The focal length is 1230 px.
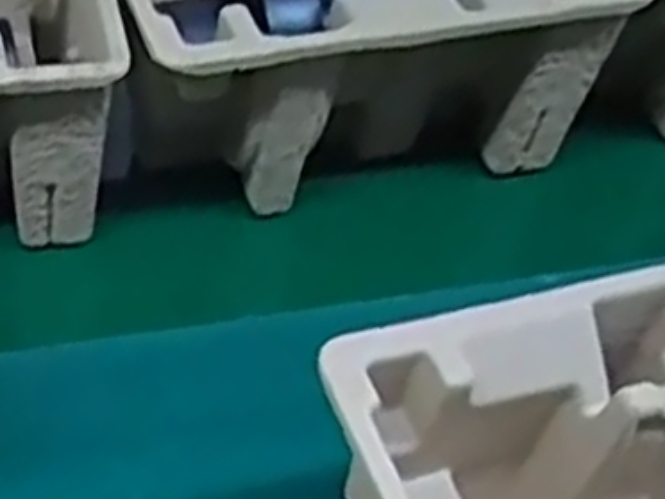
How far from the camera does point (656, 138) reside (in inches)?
26.27

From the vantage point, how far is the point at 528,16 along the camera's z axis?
0.524m

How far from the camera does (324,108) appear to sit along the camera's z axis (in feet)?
1.775

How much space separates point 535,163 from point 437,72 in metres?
0.074

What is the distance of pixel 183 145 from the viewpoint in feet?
1.885

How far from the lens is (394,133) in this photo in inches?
24.14

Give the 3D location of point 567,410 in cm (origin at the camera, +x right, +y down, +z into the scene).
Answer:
(7.4, 5.2, 41.1)

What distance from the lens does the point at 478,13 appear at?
528mm

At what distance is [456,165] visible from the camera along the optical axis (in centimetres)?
63.2

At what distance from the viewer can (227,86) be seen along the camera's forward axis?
513 mm

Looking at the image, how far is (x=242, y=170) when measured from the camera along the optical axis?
57.9 centimetres

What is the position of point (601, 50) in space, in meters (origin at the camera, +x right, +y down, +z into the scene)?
(0.116, -0.087, 0.581)

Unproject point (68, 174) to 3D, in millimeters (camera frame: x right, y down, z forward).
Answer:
(-111, -32, 513)
